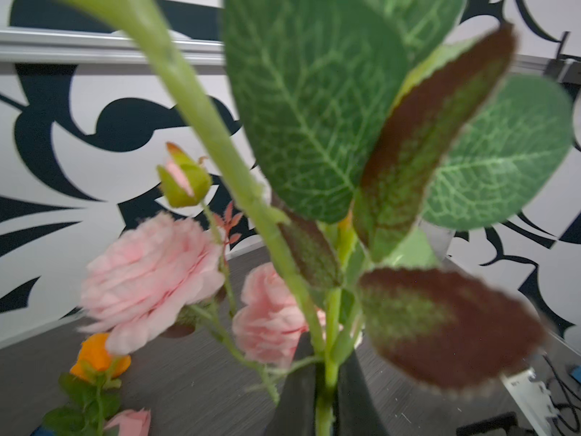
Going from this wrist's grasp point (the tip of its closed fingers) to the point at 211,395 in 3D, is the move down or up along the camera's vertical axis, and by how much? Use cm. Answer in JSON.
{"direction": "down", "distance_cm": 20.4}

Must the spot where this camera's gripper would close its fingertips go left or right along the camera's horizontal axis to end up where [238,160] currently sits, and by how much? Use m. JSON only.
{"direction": "left", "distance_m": 0.024}

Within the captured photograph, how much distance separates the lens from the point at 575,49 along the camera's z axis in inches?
14.32

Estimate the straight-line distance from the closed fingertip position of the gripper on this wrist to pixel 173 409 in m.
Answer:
0.40

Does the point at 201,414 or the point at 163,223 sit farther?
the point at 201,414

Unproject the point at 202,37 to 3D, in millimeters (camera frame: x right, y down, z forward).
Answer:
(-138, -271, 403)

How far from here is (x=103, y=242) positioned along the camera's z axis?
1.654 feet

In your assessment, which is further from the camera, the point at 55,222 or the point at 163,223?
the point at 55,222

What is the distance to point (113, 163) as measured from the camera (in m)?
0.44

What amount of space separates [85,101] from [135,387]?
0.40 m

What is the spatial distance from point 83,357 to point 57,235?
0.635ft

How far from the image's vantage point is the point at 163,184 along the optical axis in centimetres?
15.3

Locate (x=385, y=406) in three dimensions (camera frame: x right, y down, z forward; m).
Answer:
(0.153, 0.280, 0.382)

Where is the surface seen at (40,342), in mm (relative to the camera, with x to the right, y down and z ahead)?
(-408, 191, 474)

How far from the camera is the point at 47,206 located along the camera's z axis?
0.43 meters

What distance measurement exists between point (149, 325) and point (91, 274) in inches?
1.51

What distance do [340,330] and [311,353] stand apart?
1.2 centimetres

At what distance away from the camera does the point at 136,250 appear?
136 mm

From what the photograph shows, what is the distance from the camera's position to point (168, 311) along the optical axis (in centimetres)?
13.2

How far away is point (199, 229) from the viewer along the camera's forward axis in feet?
0.52

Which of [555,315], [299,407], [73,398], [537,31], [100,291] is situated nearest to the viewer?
[299,407]

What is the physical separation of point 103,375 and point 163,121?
1.214 ft

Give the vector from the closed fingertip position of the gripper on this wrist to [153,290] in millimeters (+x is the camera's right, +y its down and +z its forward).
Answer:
(-79, -14, 37)

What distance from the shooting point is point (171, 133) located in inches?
18.12

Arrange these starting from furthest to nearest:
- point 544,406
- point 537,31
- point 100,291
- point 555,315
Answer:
point 555,315 → point 537,31 → point 544,406 → point 100,291
